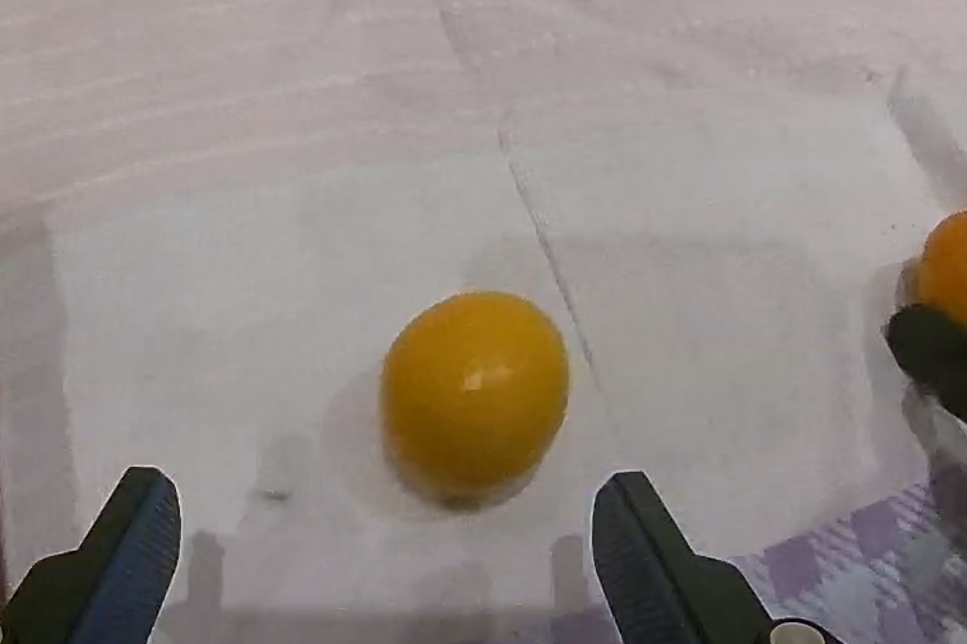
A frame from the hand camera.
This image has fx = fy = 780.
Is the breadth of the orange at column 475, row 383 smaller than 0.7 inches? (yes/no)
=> no
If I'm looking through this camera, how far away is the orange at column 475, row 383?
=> 136 millimeters
